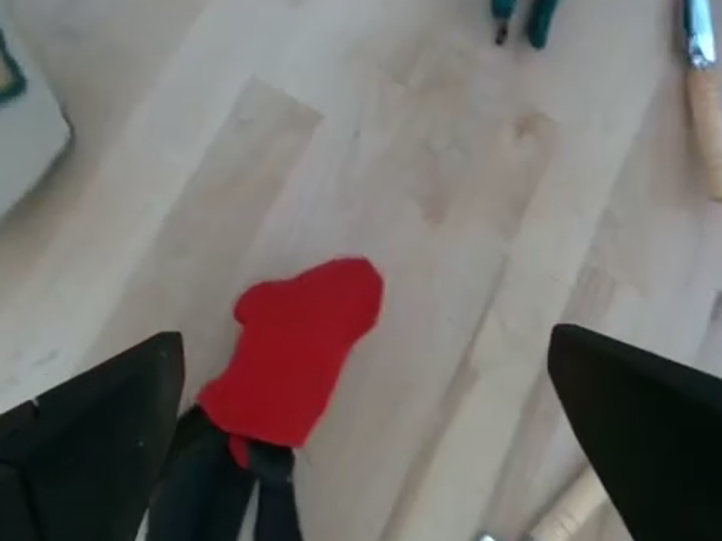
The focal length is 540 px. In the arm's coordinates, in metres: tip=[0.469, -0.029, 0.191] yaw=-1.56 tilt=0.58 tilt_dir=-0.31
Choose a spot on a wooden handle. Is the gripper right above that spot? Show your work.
Wooden handle: pixel (704, 87)
Where the gripper would land: (274, 355)
Gap right in the picture ≈ 0.294 m
Gap up in the picture ≈ 0.179 m
Picture right, in the arm's axes = (cos(yaw), sin(yaw)) = (cos(-1.56), sin(-1.56)) = (0.011, -1.000)
Picture up, in the arm's axes = (-sin(yaw), cos(yaw)) = (1.000, 0.011)
Move = gap right · picture right + gap up · picture up = 0.294 · (0.011, -1.000) + 0.179 · (1.000, 0.011) = (0.182, -0.292) m
New position = tip + move = (0.469, -0.029) + (0.182, -0.292) = (0.651, -0.321) m
Distance to move = √(0.182² + (-0.292)²) = 0.344 m
Lined up (within 0.02 m)? 0.344 ≥ 0.02, so no
